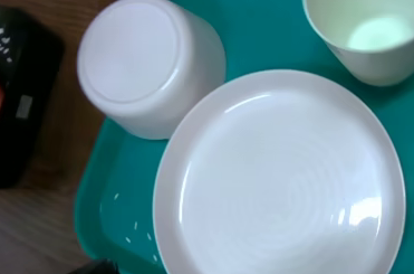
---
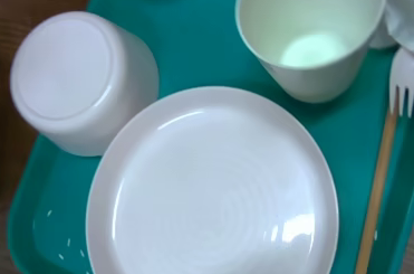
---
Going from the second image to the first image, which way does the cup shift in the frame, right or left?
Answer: Right.
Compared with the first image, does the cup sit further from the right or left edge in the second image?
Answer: Right.
